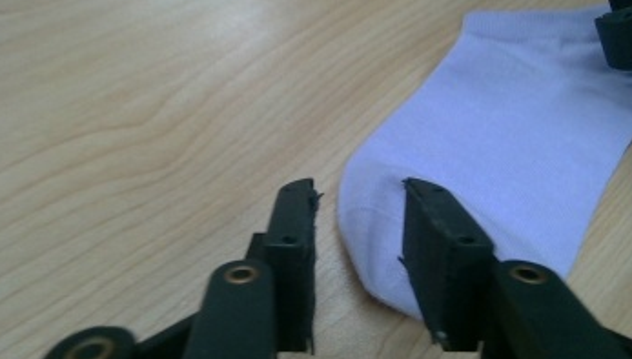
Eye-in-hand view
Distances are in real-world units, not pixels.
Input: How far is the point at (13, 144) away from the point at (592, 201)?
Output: about 8.7 inches
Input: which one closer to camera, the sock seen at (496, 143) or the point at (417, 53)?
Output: the sock seen at (496, 143)
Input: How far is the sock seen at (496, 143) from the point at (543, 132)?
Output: about 0.9 inches
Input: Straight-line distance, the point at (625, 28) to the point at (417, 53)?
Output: about 3.1 inches
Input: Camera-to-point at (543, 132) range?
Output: about 6.3 inches
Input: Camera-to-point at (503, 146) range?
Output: about 6.2 inches
